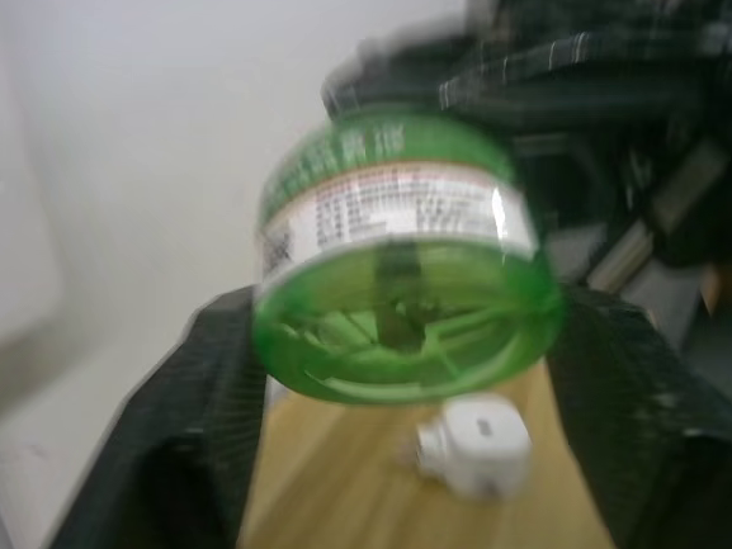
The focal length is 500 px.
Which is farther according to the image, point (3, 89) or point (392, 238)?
point (3, 89)

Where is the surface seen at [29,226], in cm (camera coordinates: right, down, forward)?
(-12.1, -1.7, 17.7)

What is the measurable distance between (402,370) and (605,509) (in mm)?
37

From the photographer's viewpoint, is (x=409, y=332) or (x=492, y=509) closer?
(x=409, y=332)

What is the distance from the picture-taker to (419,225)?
0.236ft

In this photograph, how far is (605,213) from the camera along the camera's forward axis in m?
0.12

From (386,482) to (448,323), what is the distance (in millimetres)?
288

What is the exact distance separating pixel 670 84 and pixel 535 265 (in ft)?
0.15

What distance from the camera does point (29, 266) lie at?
180mm

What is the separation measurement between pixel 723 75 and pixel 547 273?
5.4 centimetres

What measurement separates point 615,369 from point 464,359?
0.03 meters

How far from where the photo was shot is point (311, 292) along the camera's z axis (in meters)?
0.08

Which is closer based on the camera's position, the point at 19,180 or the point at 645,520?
the point at 645,520

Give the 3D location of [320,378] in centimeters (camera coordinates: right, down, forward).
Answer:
(-0.8, 1.9, 9.1)

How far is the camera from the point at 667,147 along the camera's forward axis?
105mm

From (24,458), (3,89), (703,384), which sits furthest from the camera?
(24,458)

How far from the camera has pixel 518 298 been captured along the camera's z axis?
7.7cm

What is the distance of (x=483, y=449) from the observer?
323 millimetres

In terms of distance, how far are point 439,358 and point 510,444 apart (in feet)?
0.86

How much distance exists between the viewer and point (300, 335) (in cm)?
8.1

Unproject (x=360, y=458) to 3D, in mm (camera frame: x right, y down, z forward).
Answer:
(-4, 130, 358)

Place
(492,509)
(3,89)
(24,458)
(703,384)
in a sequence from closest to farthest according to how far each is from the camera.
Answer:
1. (703,384)
2. (3,89)
3. (24,458)
4. (492,509)

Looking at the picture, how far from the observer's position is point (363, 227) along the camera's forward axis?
73 mm
